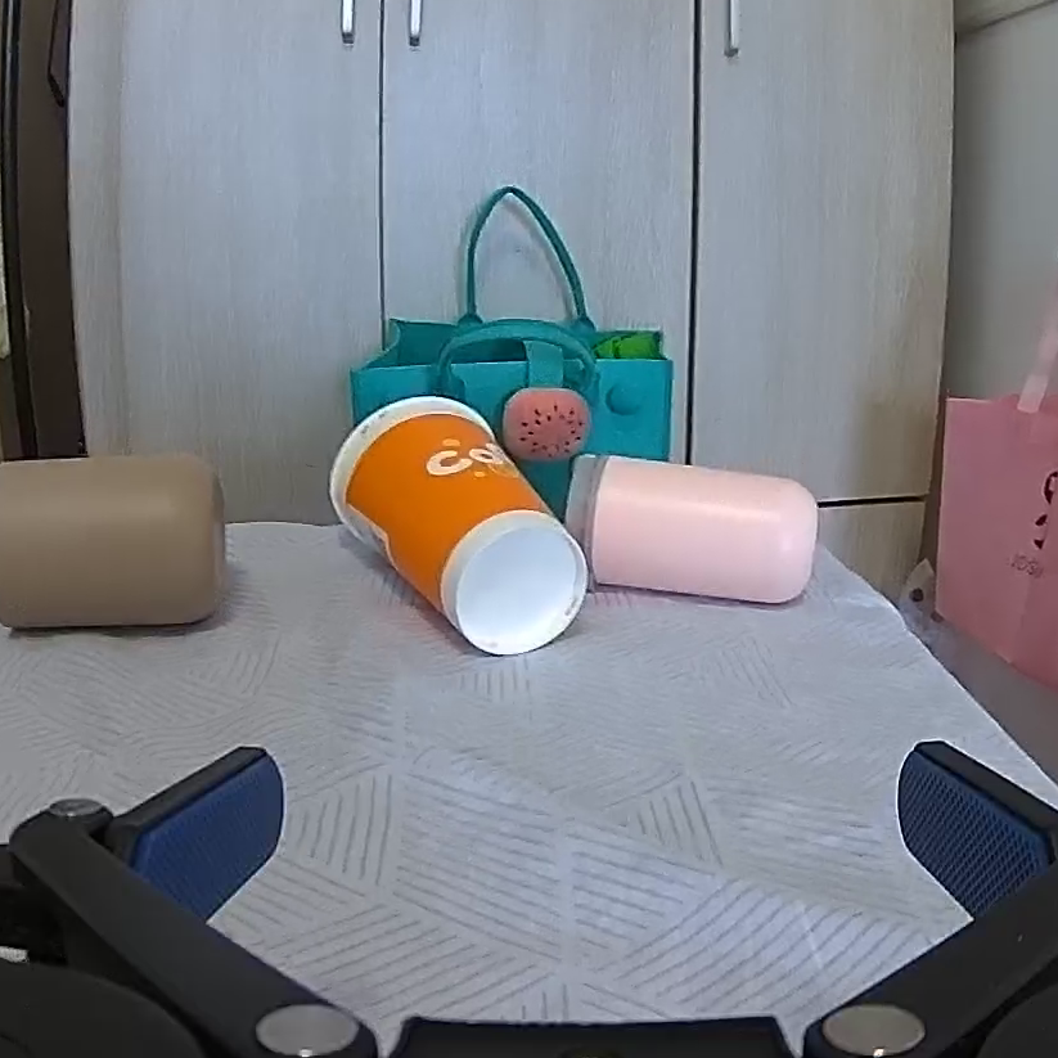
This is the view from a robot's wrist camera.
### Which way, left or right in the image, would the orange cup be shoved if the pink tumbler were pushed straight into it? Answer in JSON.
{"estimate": "left"}

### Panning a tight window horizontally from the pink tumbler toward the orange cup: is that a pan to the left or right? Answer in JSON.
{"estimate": "left"}

